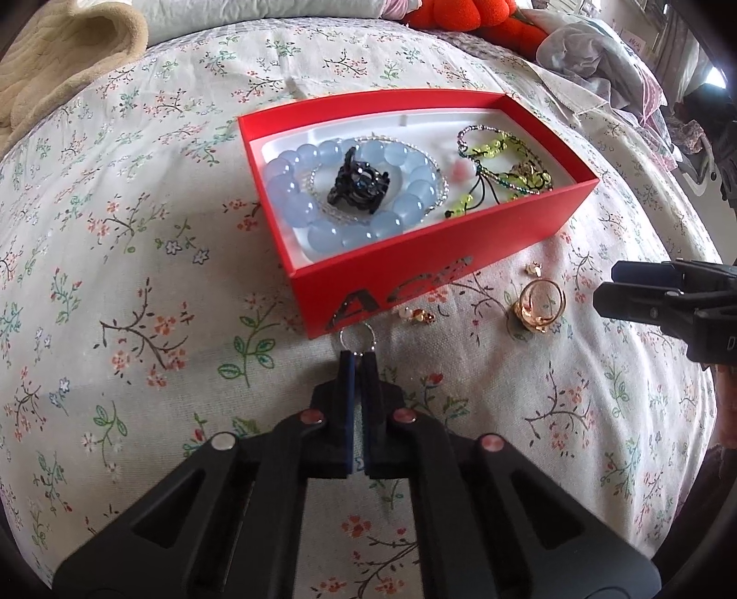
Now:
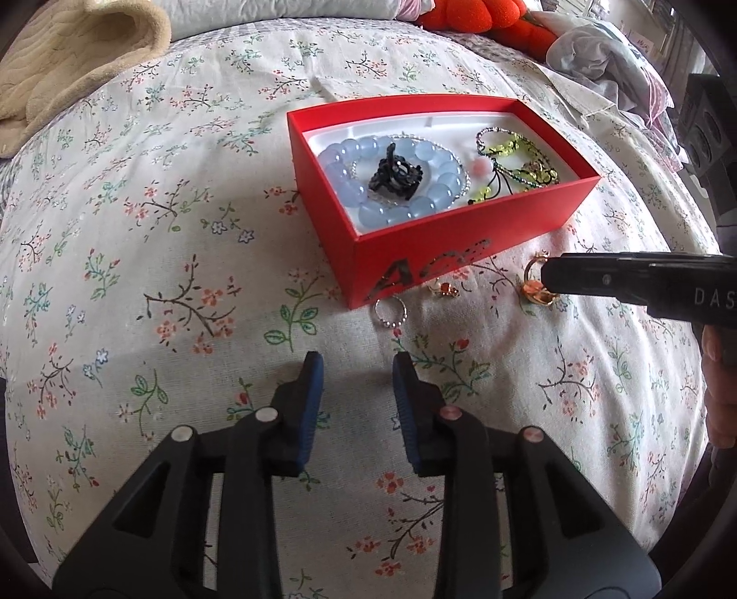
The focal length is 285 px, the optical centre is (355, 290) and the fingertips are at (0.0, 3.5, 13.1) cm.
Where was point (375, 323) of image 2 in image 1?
[338, 356]
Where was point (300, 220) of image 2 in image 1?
[259, 237]
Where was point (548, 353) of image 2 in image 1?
[538, 381]
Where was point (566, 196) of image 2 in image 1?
[560, 202]
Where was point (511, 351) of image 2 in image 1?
[494, 385]
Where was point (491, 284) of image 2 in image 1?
[472, 306]
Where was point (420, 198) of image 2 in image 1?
[384, 213]
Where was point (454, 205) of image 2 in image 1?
[427, 218]
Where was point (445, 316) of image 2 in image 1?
[417, 346]
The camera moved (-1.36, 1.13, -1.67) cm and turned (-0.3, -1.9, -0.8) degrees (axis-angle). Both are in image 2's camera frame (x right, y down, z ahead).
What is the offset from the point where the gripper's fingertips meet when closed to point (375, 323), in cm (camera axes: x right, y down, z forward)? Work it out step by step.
Same point in image 1: (338, 356)
Lens distortion: small
With the camera's turn undone = (338, 356) rotated by (0.3, 1.9, 0.8) degrees = (347, 354)
Parallax in y = 354 − 323 = 31 px
Pixels from centre = 354 − 290 = 64 px
Depth = (focal length × move down − pixels from centre × move ahead) ÷ parallax = (285 × 1.13 − 64 × (-1.67)) ÷ 31 = (322.05 − (-106.88)) ÷ 31 = 428.93 ÷ 31 = 13.8 cm
Right of the camera = (x − centre x) × depth ÷ focal length = (375 − 355) × 13.8 ÷ 285 = 1.0 cm
Down from the camera = (y − centre y) × depth ÷ focal length = (323 − 290) × 13.8 ÷ 285 = 1.6 cm
Offset = (right, down, depth) − fingertips = (1.0, 1.6, 13.8) − (0.0, 3.5, 13.1) = (1.0, -1.9, 0.7) cm
Between the fingers? maybe
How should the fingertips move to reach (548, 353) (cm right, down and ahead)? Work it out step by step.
Same point in image 1: (538, 381)
Lens distortion: too large to triangulate
Estimated depth ≈ 12.9 cm
Right of the camera ≈ 10.7 cm
Down from the camera ≈ 3.5 cm
Offset = (right, down, depth) − fingertips = (10.7, 3.5, 12.9) − (0.0, 3.5, 13.1) = (10.7, 0.0, -0.2) cm
Between the fingers? no
